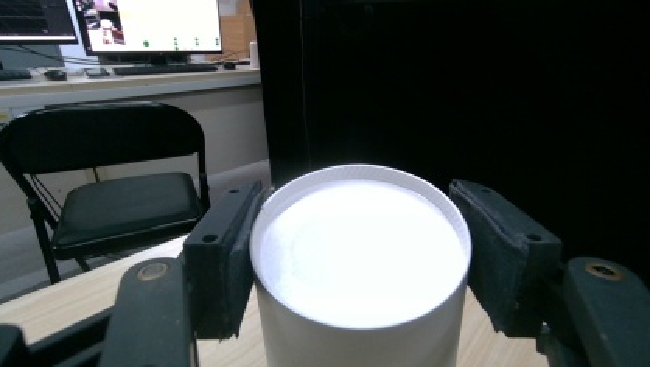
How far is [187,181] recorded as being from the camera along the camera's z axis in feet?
4.024

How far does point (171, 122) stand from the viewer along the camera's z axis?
2.836 ft

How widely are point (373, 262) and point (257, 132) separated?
1763 millimetres

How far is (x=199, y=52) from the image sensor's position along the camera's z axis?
68.34 inches

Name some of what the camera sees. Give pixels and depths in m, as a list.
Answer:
- topmost cup (359, 230): 0.091 m

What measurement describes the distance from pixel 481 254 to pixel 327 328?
0.045 m

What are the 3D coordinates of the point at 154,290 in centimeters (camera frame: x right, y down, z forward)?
(-3.1, 1.9, 6.0)

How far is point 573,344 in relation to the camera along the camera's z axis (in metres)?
0.062

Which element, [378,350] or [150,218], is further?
[150,218]

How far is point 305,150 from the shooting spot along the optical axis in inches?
64.55

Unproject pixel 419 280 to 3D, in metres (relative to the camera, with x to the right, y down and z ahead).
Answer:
(0.022, 0.022, 0.078)

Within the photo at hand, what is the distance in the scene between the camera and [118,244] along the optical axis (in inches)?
37.34

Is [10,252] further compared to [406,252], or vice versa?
[10,252]

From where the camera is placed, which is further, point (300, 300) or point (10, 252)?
point (10, 252)

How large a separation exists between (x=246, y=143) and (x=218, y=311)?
1.750m

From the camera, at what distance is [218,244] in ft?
0.224

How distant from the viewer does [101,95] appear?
126.9 cm

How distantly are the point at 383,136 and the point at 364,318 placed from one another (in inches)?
51.96
